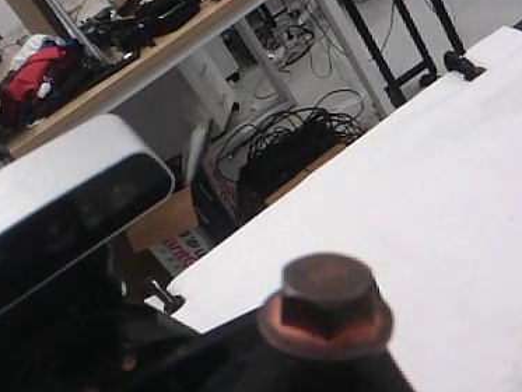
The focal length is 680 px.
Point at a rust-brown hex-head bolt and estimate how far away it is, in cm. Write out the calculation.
Position in the image: (330, 314)
Edge pixels: (263, 306), (388, 306)
Size in the image = 388 - 263 = 125 px
Actual size ~ 1.9 cm
Distance from the camera = focal length * actual size / size in the image = 680 * 1.9 / 125 = 10.3 cm
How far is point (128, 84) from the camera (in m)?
1.669
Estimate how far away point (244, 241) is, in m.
0.711
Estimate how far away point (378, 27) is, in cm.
309.6
